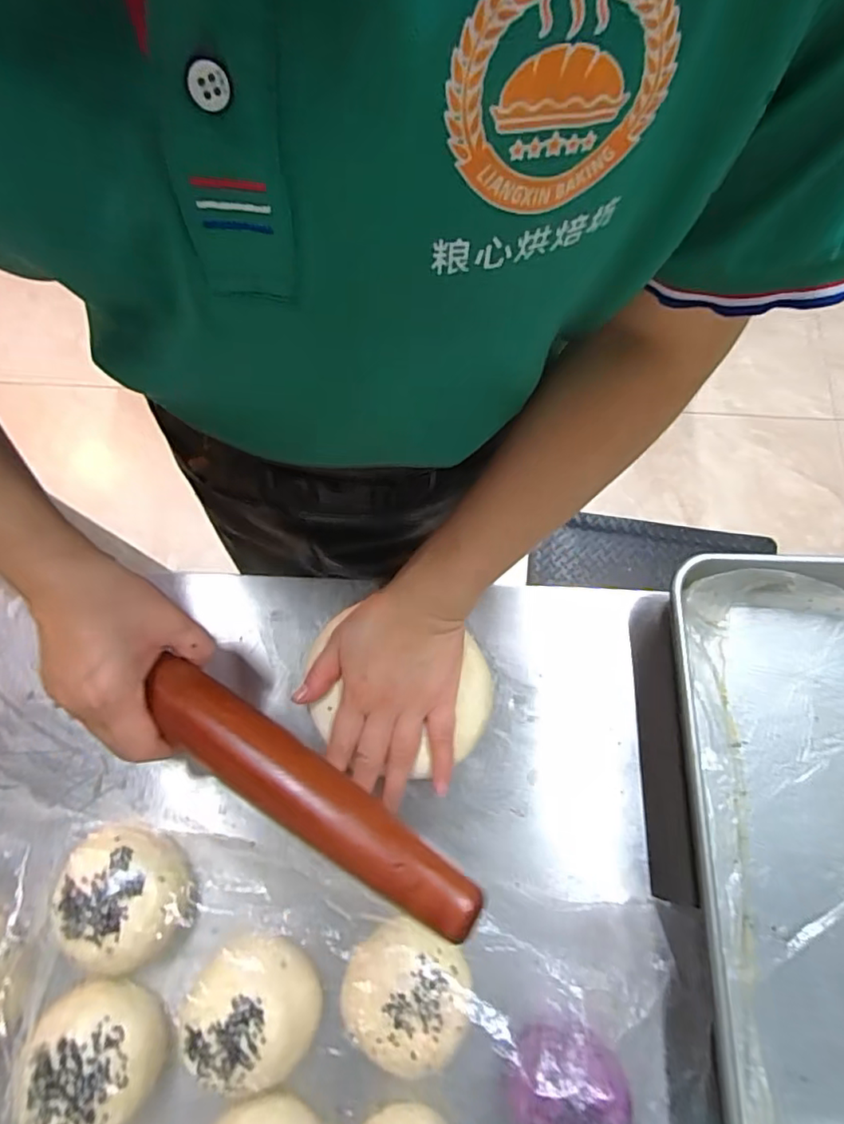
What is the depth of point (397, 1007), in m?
0.34
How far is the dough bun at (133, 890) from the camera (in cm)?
36.5
